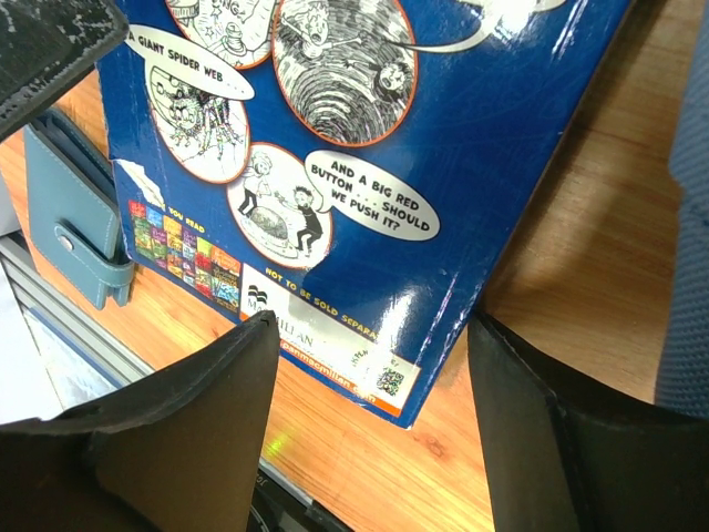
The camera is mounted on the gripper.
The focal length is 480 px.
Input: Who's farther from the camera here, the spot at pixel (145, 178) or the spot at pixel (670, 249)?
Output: the spot at pixel (145, 178)
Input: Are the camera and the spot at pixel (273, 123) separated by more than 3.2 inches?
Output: yes
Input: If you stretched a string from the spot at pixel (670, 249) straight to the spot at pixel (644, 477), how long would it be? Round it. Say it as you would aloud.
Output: three inches
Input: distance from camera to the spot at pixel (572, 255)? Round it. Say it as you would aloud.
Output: five inches
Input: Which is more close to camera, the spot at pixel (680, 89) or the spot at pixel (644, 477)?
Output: the spot at pixel (644, 477)
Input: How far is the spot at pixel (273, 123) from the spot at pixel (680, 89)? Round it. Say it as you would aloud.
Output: four inches
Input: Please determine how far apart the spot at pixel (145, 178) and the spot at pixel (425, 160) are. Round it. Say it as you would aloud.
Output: four inches
